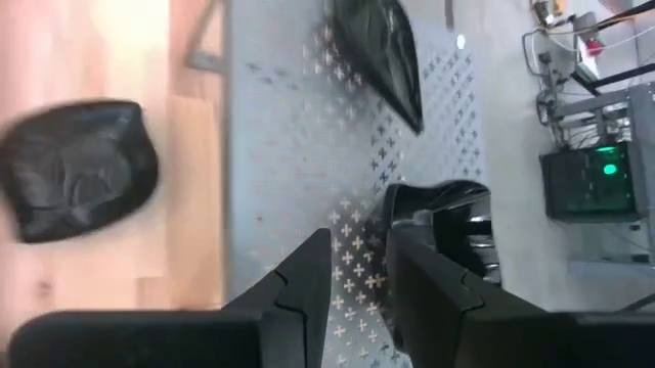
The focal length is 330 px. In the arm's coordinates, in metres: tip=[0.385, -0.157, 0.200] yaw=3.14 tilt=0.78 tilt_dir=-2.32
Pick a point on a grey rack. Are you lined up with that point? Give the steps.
Grey rack: pixel (297, 133)
Going straight down, the gripper lands at: (274, 245)
Offset right in the image ≈ 0.010 m
Offset up in the image ≈ 0.060 m
Image right, in the arm's axes = (cos(yaw), sin(yaw)) = (cos(3.14), sin(3.14)) = (-1.000, 0.002)
Image up, in the arm's axes = (-sin(yaw), cos(yaw)) = (-0.002, -1.000)
Move = offset right * image right + offset up * image up = 0.010 * (-1.000, 0.002) + 0.060 * (-0.002, -1.000) = (-0.010, -0.060) m
Goal = tip + move = (0.385, -0.157) + (-0.010, -0.060) = (0.375, -0.217) m
Length of the move = sqrt((-0.010)^2 + (-0.060)^2) = 0.061 m
Lined up (within 0.02 m)? 0.061 >= 0.02, so no
